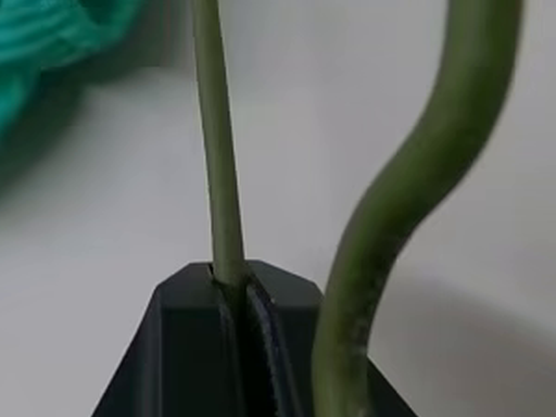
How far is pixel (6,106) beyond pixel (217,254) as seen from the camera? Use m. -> roughly 0.054 m
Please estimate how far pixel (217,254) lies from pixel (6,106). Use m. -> roughly 0.076 m
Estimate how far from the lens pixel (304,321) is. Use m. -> roughly 0.074 m
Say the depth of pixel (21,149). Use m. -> roughly 0.151 m
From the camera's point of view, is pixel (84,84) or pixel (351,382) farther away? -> pixel (84,84)
